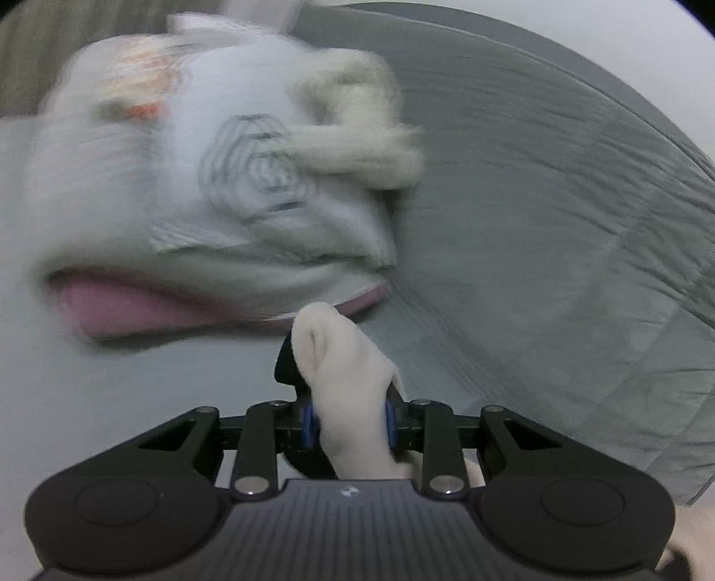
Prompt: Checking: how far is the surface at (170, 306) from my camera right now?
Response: It's roughly 13.3 inches from the lens.

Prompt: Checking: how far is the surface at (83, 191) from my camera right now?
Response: It's roughly 9.9 inches from the lens.

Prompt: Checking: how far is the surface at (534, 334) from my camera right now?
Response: It's roughly 16.0 inches from the lens.

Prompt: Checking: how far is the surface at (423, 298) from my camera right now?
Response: It's roughly 20.9 inches from the lens.

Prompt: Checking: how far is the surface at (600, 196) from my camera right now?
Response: It's roughly 13.8 inches from the lens.

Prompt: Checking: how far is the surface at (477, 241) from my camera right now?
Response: It's roughly 18.4 inches from the lens.

